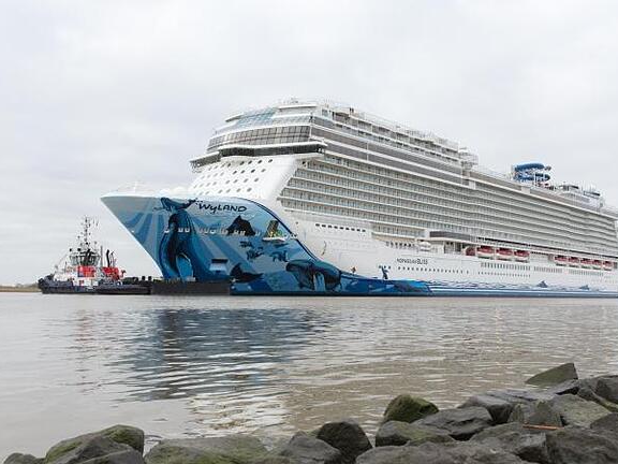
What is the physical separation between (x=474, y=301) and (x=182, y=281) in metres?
27.4

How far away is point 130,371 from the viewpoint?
1400 cm

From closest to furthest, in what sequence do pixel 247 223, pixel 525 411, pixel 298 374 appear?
1. pixel 525 411
2. pixel 298 374
3. pixel 247 223

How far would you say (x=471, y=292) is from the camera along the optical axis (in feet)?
228

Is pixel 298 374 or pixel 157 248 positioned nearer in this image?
pixel 298 374

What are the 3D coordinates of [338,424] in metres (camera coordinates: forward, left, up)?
(7.26, -0.33, -2.12)

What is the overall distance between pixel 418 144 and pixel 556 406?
65.2 metres

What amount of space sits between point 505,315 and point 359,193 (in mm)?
25951

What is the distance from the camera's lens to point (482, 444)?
6451mm

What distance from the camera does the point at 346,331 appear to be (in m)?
23.9

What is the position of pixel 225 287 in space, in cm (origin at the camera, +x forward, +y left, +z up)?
(5163, 648, -431)

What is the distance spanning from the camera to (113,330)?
25.1 metres

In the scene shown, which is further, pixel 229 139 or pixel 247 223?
pixel 229 139

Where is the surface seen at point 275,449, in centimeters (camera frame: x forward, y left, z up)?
(701, 36, -230)

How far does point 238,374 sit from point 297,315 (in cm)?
1891

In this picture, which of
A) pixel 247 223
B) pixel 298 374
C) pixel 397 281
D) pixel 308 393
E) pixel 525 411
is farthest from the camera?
pixel 397 281

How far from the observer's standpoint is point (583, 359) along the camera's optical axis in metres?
16.7

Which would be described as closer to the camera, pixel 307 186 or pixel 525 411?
pixel 525 411

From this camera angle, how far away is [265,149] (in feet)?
189

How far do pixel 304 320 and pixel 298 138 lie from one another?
30.6 m

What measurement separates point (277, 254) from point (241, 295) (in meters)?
5.30

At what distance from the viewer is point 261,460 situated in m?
6.15

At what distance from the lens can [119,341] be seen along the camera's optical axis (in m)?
20.6
